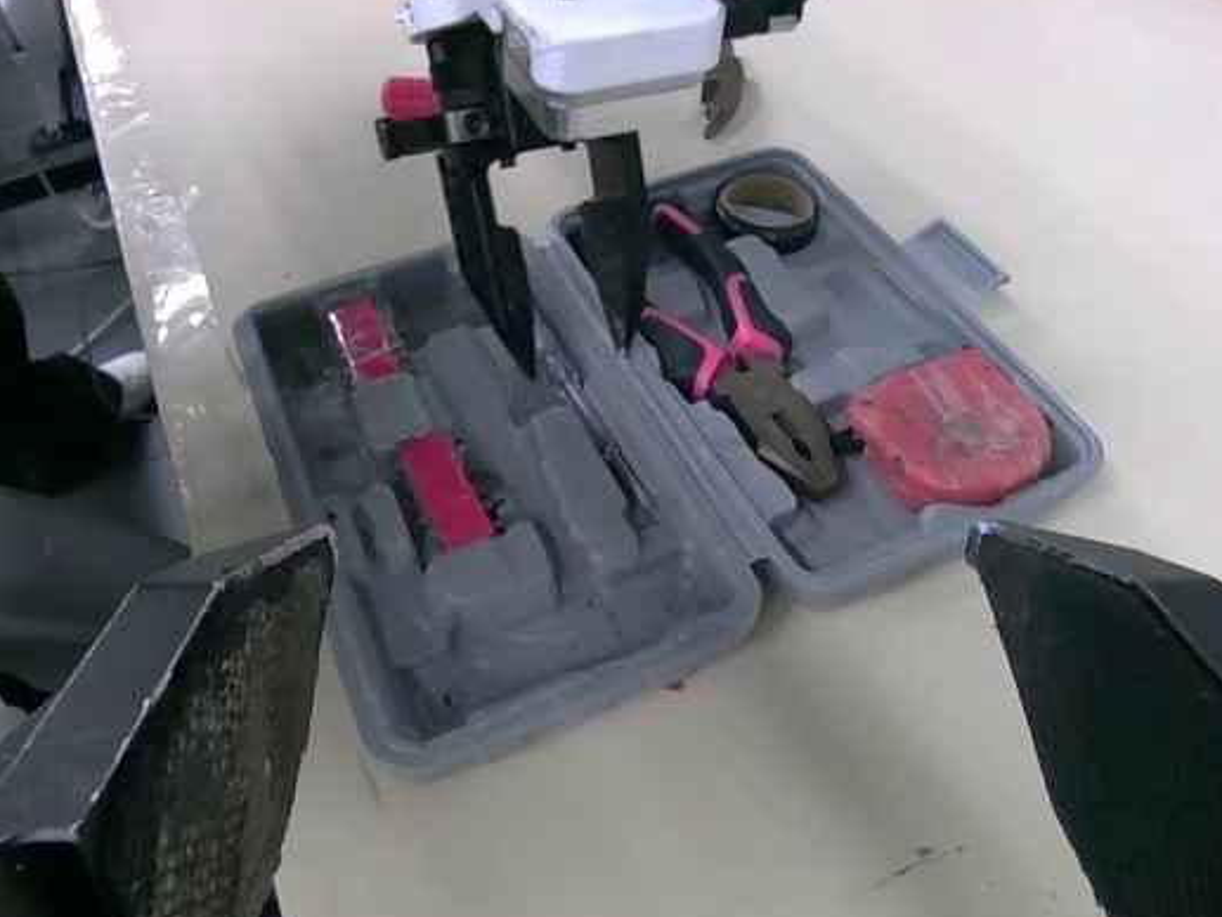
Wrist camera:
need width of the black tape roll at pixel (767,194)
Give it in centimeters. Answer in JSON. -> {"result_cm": 4.2}
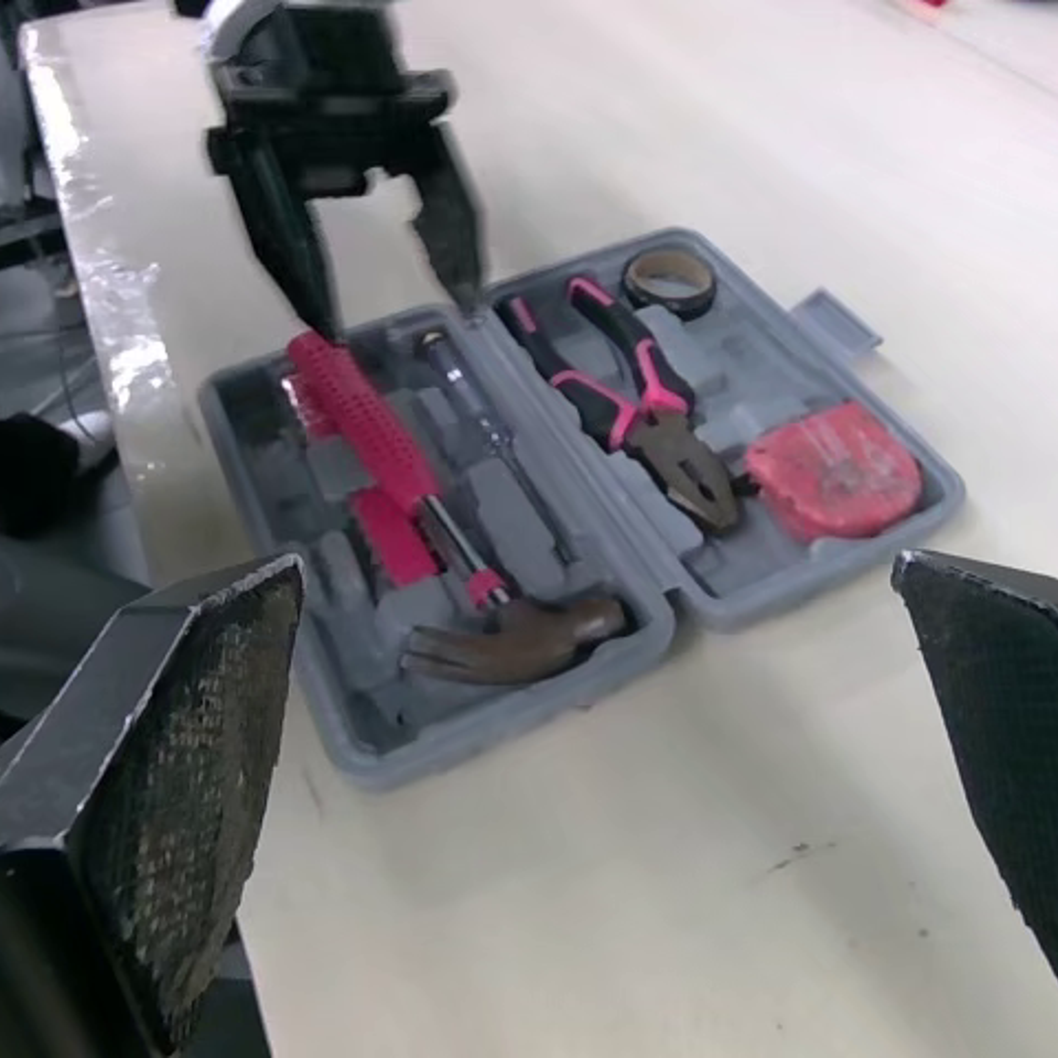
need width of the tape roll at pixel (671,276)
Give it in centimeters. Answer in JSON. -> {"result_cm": 4.3}
